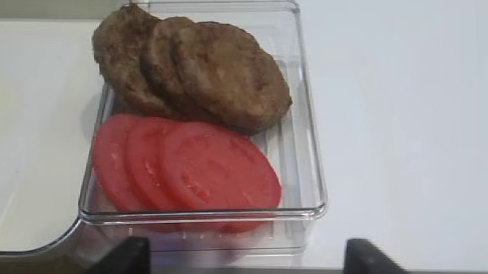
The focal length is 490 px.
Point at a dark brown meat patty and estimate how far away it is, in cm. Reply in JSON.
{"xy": [120, 36], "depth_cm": 31.5}
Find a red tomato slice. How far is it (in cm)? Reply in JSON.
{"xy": [109, 148], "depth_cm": 28.2}
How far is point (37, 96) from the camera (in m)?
0.373
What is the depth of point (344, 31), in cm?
42.8
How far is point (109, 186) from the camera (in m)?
0.266
